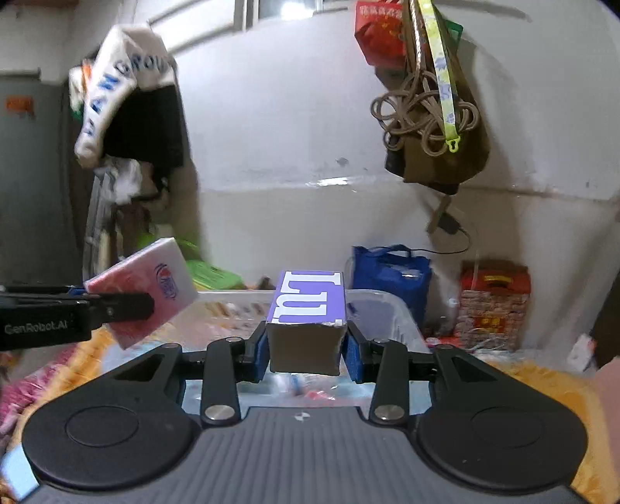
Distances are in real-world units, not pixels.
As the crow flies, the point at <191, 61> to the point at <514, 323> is 163.8 cm.
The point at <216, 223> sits 112.6 cm from the camera.
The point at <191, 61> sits 96.8 cm from the camera.
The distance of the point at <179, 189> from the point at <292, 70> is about 68.3 cm.
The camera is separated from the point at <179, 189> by 114.8 cm.
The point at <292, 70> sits 86.0 cm from the camera.
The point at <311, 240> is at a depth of 101.0 cm.
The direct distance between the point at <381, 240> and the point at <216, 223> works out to 64.7 cm.
